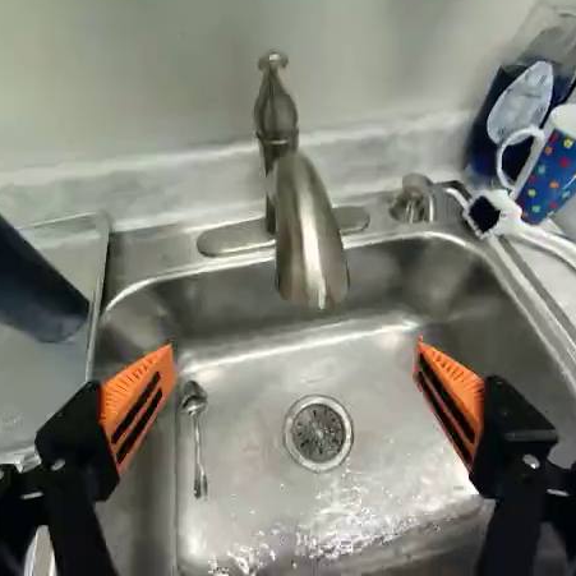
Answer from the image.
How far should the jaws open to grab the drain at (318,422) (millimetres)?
The drain at (318,422): about 104 mm.
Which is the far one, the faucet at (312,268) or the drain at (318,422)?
The more distant is the drain.
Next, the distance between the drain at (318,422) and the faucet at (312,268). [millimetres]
Approximately 365 mm.
